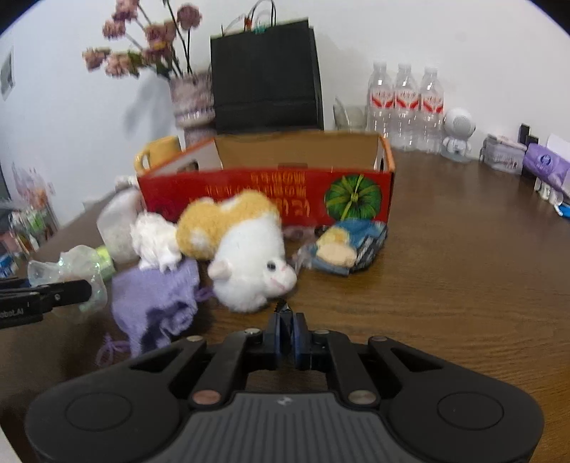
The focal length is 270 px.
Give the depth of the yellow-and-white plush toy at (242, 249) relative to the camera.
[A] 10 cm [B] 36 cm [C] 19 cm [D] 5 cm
C
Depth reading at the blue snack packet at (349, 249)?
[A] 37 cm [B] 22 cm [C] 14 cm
B
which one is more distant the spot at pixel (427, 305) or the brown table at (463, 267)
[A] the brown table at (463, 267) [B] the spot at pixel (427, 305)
A
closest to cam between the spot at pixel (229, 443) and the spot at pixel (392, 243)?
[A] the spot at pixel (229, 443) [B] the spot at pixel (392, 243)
A
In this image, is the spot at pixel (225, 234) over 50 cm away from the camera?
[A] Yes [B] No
B
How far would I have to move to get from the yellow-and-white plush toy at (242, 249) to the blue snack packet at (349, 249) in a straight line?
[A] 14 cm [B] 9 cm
B
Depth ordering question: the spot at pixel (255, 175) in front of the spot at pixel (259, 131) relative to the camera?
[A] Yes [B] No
A
